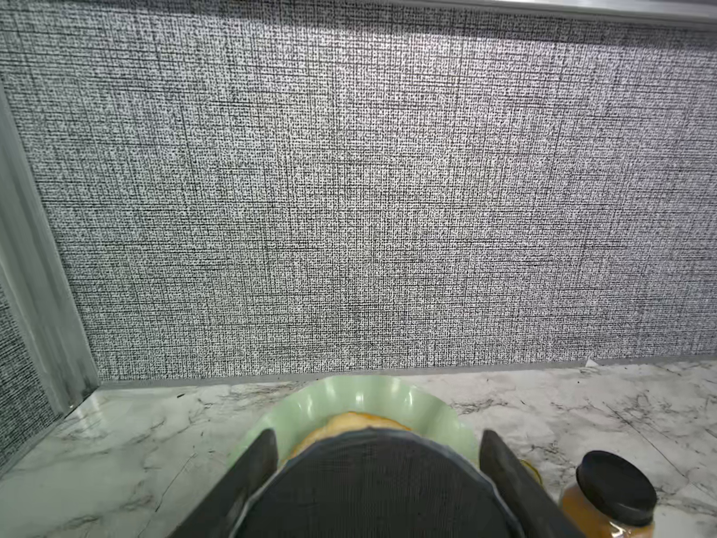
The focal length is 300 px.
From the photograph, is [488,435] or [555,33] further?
[555,33]

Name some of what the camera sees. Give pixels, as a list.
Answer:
- dark lid (379, 494)

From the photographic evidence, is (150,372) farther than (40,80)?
Yes

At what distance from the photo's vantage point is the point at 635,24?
0.36 metres

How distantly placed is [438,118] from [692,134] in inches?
14.63

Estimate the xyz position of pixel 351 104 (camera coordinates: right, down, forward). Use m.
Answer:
(-0.008, -0.194, 0.383)

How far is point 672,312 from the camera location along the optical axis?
49.4 centimetres

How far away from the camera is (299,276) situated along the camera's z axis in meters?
0.45

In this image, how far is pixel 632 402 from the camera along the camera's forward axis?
392mm

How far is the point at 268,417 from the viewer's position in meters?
0.30

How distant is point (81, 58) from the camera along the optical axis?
0.35 metres

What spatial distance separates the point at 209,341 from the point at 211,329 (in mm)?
20

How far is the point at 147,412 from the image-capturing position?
39.4 cm

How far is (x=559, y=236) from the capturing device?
45.2 centimetres

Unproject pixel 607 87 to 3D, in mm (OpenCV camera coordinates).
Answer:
(334, -228, 389)

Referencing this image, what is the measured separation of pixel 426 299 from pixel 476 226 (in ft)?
0.42

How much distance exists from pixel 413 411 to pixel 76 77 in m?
0.52

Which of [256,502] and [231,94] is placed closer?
[256,502]
